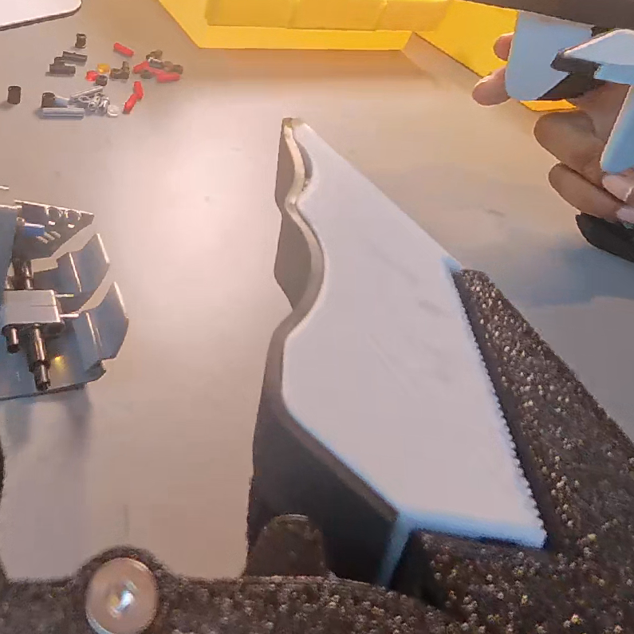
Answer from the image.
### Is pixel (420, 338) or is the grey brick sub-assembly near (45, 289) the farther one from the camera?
That's the grey brick sub-assembly near (45, 289).

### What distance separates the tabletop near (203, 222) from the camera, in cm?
30.2 cm, roughly.

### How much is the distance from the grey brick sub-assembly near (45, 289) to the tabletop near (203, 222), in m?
About 0.094 m, straight-line.

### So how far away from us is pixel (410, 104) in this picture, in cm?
About 46.7 cm.

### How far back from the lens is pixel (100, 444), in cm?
Looks like 20.8 cm.

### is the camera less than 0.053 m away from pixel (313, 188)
no

